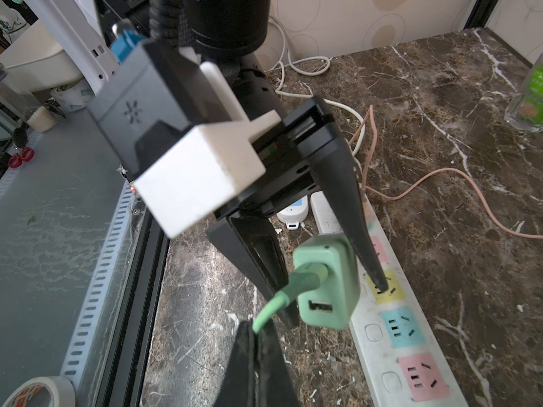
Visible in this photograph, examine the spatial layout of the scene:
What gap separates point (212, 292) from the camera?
332 mm

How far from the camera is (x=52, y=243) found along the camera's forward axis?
1.332 feet

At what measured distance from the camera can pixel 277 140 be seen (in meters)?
0.13

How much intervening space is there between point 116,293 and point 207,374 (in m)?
0.19

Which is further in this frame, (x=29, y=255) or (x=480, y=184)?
(x=29, y=255)

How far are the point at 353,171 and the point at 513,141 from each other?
0.46m

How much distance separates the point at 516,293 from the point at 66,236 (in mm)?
699

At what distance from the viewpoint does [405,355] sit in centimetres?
24.8

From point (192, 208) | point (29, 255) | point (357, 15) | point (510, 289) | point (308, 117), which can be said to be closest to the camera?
point (192, 208)

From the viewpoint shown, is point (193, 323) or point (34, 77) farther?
point (34, 77)

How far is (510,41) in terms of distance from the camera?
54.8 centimetres

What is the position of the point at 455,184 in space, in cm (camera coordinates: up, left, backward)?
(2.7, -28.2, -37.3)

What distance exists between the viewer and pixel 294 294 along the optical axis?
9.0 centimetres

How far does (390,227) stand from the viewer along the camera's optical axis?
1.151 ft

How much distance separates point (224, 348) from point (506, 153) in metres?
0.51

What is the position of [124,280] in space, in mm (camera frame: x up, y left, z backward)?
(-116, 239, -352)

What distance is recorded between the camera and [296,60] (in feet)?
2.15

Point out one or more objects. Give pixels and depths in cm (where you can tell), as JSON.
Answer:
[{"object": "pink cable", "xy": [480, 194]}, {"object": "mint green plug", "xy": [325, 282], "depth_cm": 11.7}, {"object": "white power strip", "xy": [399, 335], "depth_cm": 25.7}]
